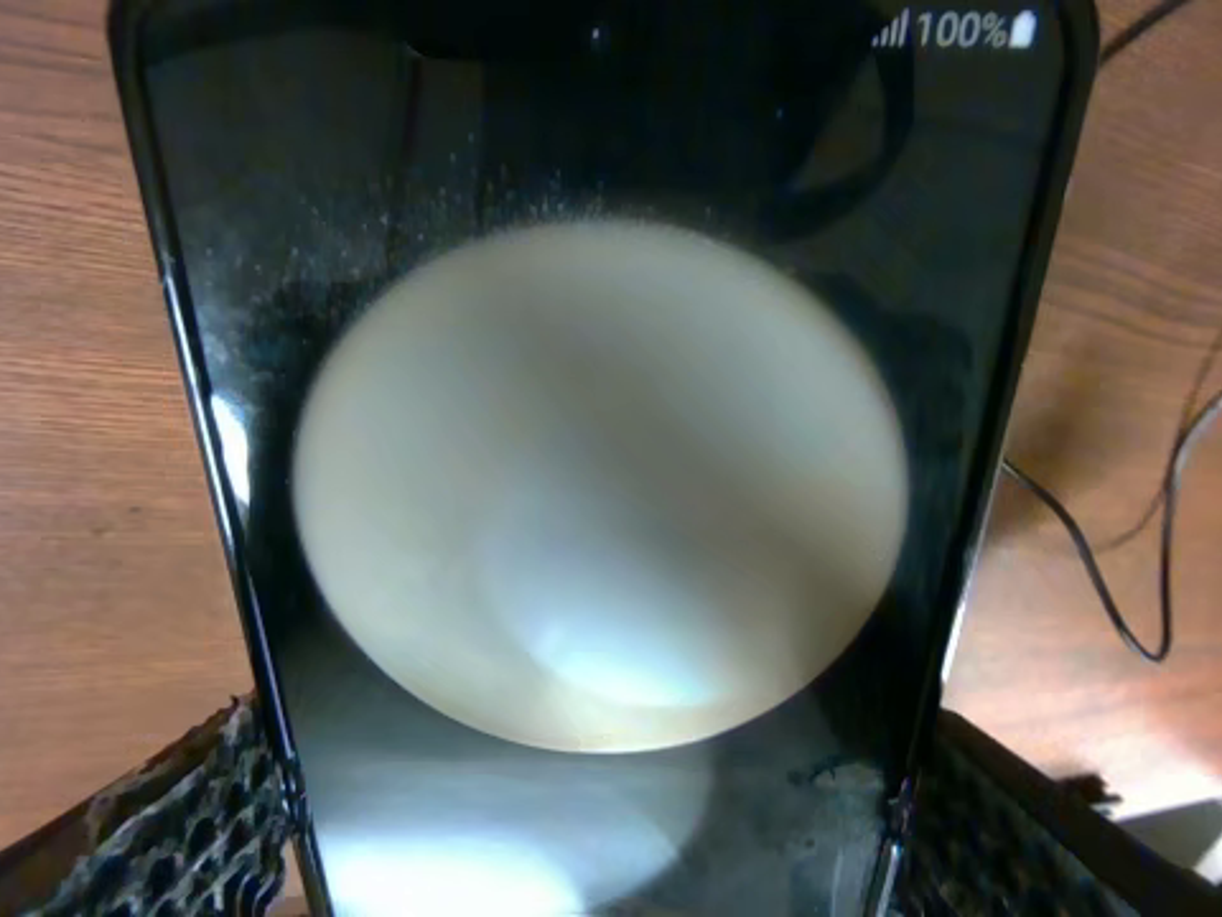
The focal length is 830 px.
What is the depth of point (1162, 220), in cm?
33.7
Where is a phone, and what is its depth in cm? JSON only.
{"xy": [841, 131], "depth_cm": 6.5}
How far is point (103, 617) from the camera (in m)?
0.255
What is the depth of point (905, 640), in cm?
8.5
